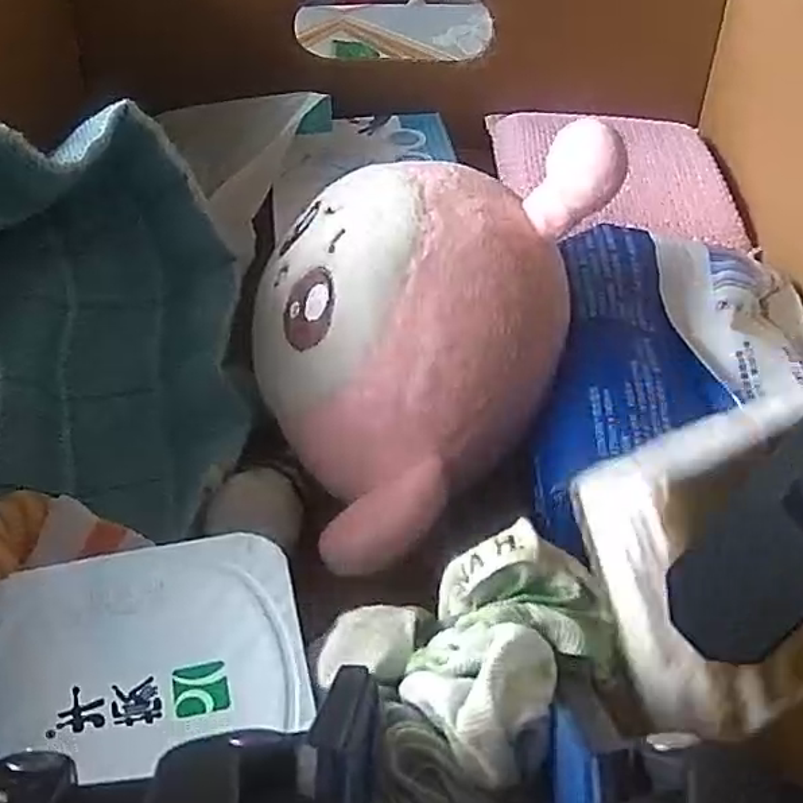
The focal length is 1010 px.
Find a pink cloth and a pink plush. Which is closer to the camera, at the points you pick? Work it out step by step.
Pink cloth: at (675, 189), depth ≈ 35.4 cm
Pink plush: at (414, 298), depth ≈ 23.3 cm
Compare the depths: 23.3 < 35.4
Closer to the camera: pink plush
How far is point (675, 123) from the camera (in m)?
0.393
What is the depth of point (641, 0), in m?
0.371
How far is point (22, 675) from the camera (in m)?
0.169
